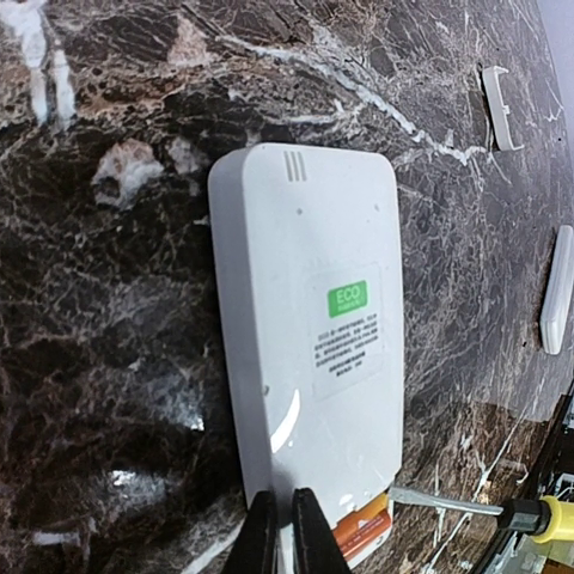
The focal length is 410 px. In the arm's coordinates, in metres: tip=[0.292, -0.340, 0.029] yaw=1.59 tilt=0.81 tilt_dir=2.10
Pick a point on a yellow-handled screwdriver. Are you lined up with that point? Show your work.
Yellow-handled screwdriver: at (550, 519)
Going straight down, the gripper lands at: (245, 482)
Offset right in the picture ≈ 0.086 m
Offset up in the picture ≈ -0.036 m
Picture right, in the arm's axes = (cos(yaw), sin(yaw)) = (cos(1.59), sin(1.59)) = (-0.019, 1.000)
Picture up, in the arm's axes = (-sin(yaw), cos(yaw)) = (-1.000, -0.019)
Move = offset right × picture right + offset up × picture up = 0.086 × (-0.019, 1.000) + (-0.036) × (-1.000, -0.019) = (0.034, 0.087) m
New position = tip + move = (0.292, -0.340) + (0.034, 0.087) = (0.326, -0.253) m
Distance to move = √(0.034² + 0.087²) = 0.093 m
Lined up (within 0.02 m)? 0.093 ≥ 0.02, so no
